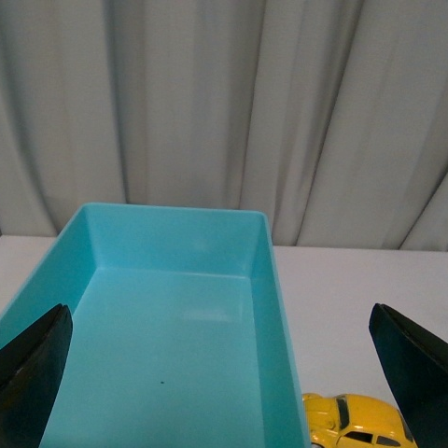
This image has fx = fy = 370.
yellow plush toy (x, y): No yellow plush toy in this image.
yellow beetle toy position in the image: (354, 422)
